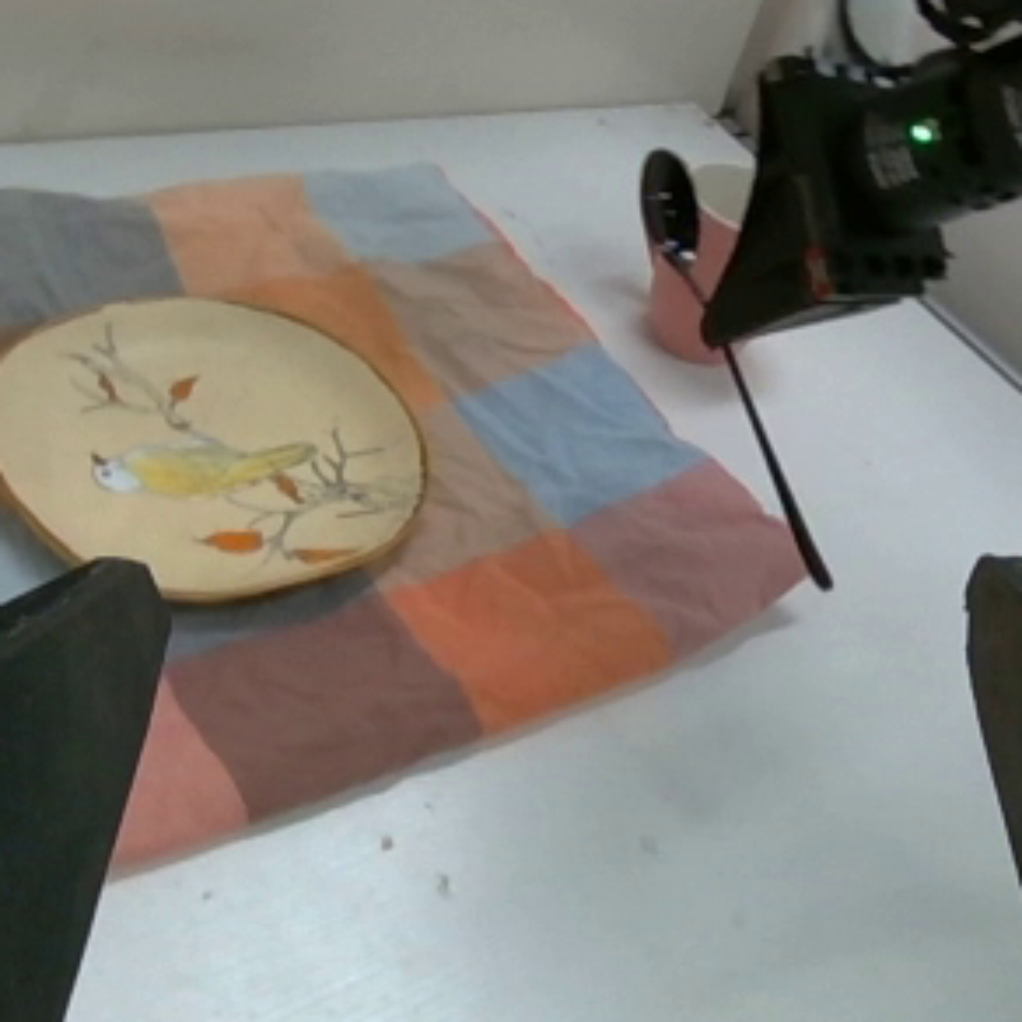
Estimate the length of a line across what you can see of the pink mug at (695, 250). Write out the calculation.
Physical size ≈ 11.3 cm
Opposite edges: (676, 355), (711, 166)
Size in pixels = √((711 - 676)² + (355 - 166)²) = 192 px
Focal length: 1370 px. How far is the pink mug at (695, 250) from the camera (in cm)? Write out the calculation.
Depth = focal length × physical size / size in pixels = 1370 × 11.3 / 192 = 80.6 cm
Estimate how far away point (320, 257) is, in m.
0.753
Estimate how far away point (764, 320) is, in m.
0.563
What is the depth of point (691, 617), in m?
0.644
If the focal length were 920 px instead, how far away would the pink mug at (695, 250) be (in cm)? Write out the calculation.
Depth = focal length × physical size / size in pixels = 920 × 11.3 / 192 = 54.1 cm
